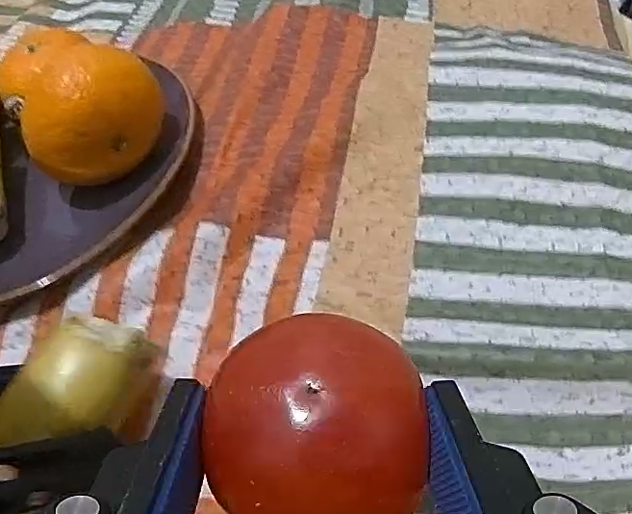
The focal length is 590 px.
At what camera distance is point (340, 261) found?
23.0cm

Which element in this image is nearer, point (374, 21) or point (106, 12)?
point (374, 21)

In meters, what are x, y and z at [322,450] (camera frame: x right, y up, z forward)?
(0.001, -0.032, 0.096)

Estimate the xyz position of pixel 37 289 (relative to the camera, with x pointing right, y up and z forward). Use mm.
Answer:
(-111, -13, 219)

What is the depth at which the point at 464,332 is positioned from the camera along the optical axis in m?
0.204

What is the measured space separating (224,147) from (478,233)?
0.412 feet

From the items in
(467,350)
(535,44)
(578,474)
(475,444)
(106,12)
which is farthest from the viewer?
(106,12)

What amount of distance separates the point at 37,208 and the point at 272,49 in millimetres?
154

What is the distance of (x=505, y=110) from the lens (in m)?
0.268

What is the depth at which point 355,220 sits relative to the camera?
24.1cm

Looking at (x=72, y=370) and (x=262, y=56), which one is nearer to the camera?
(x=72, y=370)

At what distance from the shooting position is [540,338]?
0.646 ft

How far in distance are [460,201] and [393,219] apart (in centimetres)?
2.9

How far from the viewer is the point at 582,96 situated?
26.4 cm

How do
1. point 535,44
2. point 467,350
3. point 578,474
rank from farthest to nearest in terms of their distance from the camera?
point 535,44 > point 467,350 > point 578,474

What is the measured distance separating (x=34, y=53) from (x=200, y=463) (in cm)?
26.2

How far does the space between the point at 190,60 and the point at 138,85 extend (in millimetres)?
111

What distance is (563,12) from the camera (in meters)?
0.342

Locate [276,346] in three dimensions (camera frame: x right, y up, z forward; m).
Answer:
(-0.007, -0.017, 0.110)

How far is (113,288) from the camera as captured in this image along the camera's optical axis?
0.746 ft

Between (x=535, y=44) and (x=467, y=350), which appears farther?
(x=535, y=44)

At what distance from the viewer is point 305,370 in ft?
0.340

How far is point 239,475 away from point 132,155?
189 millimetres
